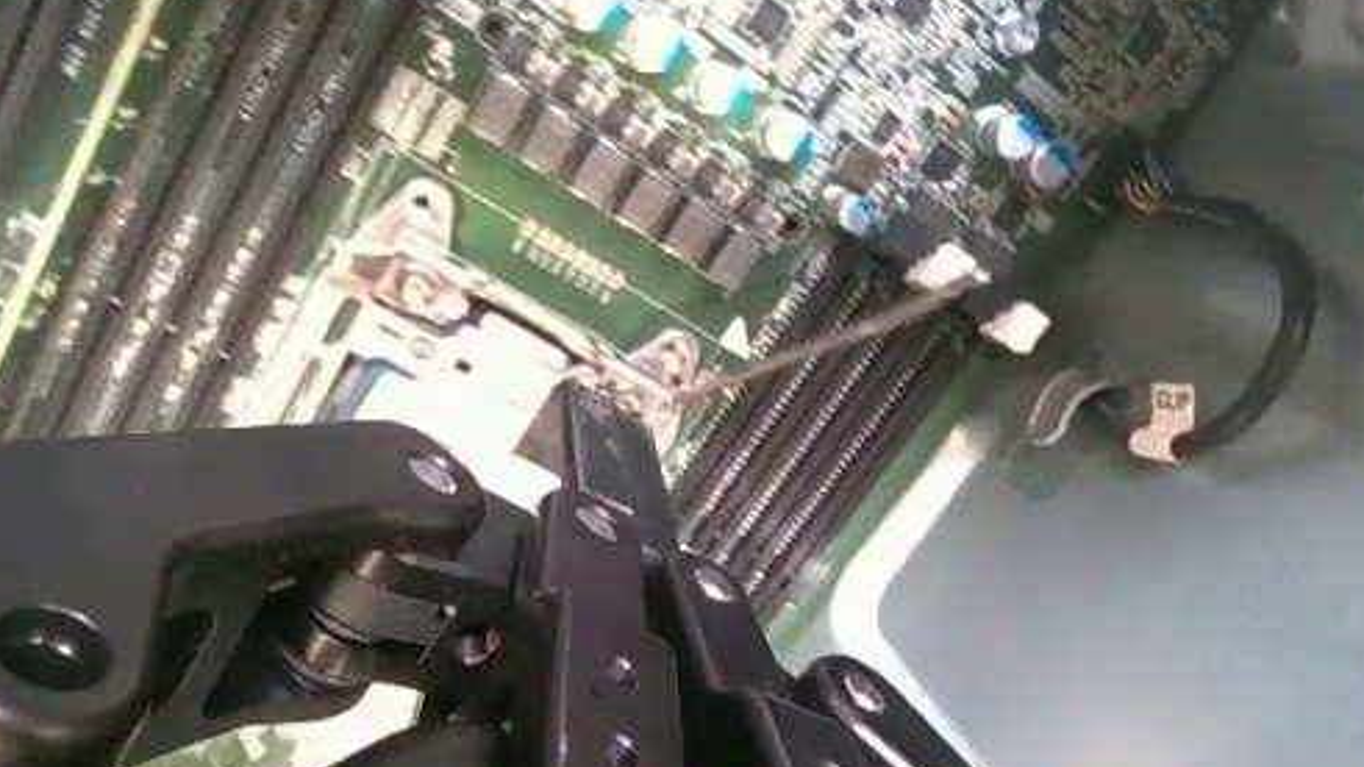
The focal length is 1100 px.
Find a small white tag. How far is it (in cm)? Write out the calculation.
Pixel: (1170, 398)
Opposite edges: (1151, 458), (1180, 384)
Apparent span = √((1180 - 1151)² + (458 - 384)²) = 79 px
Physical span ≈ 1.3 cm
Distance = focal length · physical span / apparent span = 1100 · 1.3 / 79 = 18.1 cm
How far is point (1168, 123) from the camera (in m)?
0.210
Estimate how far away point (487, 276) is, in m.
0.203
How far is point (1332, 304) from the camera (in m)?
0.171
